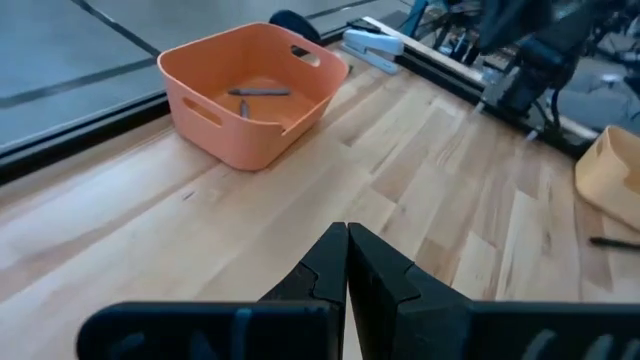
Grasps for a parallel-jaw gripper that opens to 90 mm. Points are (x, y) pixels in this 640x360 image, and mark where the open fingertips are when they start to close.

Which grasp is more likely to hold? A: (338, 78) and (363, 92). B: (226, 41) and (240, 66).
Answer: B

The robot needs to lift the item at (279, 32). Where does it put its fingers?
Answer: [[292, 121], [319, 138]]

